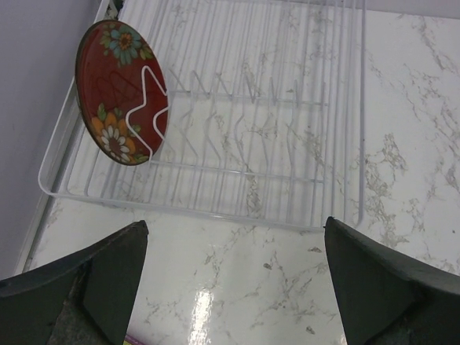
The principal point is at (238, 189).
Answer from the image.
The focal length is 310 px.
**Question:** hey, could you tell me where the teal flower is compared to the gripper's fingertips? i'd like x, y, z in centimeters, with the camera's axes being x right, y down, z forward.
**Answer:** (-12.9, -18.6, 20.2)

